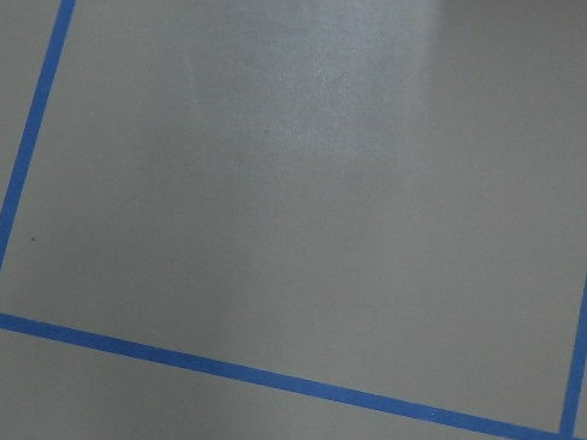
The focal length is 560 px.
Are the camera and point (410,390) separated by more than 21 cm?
yes
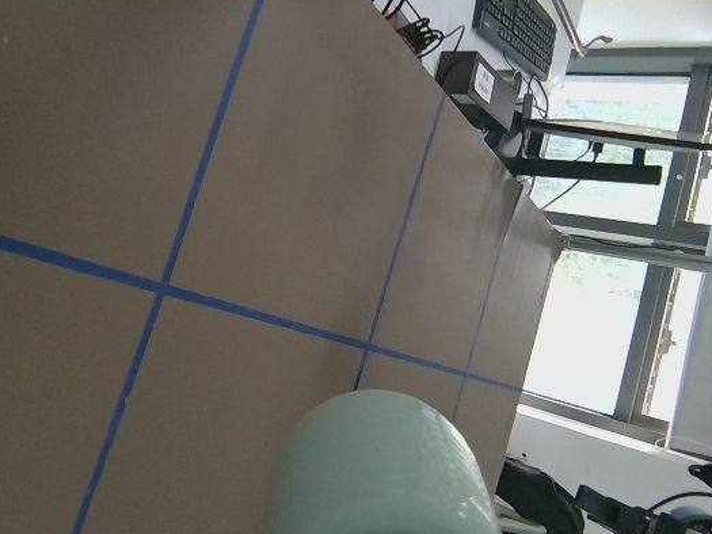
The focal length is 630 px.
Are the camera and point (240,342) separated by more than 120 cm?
no
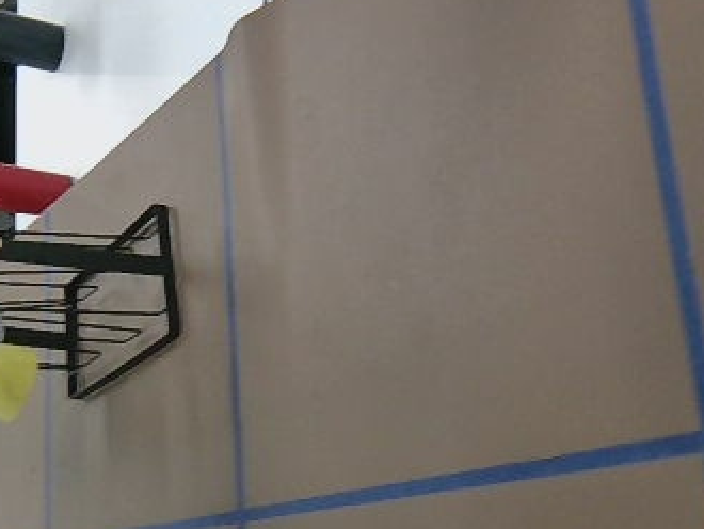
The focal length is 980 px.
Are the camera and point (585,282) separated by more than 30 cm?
yes
